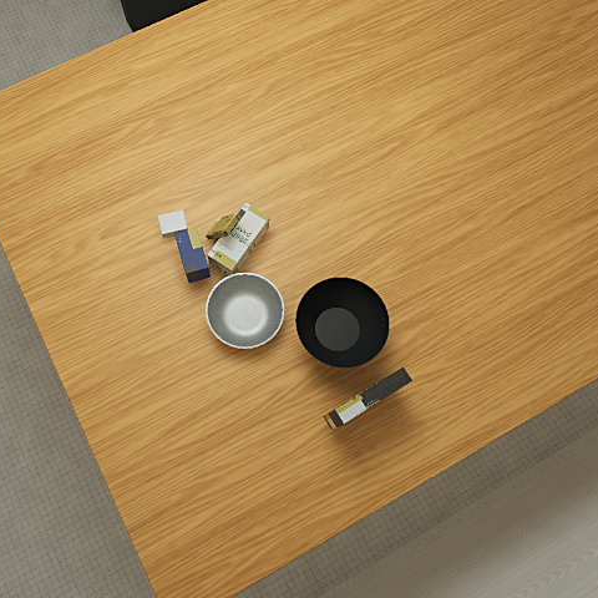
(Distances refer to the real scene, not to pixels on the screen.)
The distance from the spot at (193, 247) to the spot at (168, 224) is 3.2 inches.
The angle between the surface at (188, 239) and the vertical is 90°.
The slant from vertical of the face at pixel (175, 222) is 90°.
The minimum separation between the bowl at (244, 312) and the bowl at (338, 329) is 1.1 inches.
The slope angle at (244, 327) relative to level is 1°.
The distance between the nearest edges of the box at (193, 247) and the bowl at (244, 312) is 1.0 inches.
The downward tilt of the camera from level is 73°.
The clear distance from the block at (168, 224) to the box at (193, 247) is 0.7 inches.
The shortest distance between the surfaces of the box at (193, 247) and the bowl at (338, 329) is 6.4 inches.
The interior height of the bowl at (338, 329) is 2.1 inches.
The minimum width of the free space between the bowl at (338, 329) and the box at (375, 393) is 1.3 inches.
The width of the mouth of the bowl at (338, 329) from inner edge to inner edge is 5.8 inches.
